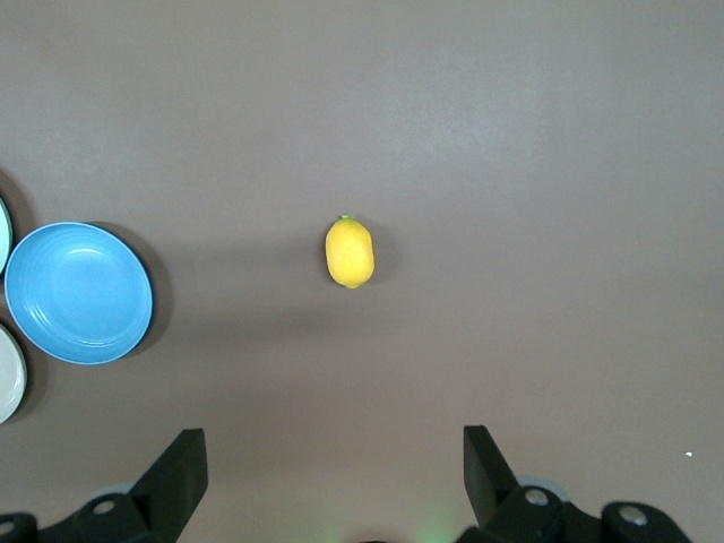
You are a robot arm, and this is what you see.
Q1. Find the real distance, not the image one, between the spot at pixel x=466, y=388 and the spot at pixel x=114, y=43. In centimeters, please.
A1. 64.9 cm

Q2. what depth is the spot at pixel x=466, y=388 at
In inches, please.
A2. 24.7 in

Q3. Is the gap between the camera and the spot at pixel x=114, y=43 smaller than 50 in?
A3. yes

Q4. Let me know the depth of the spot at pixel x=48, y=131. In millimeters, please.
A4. 563 mm

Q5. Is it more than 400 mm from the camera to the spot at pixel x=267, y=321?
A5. yes

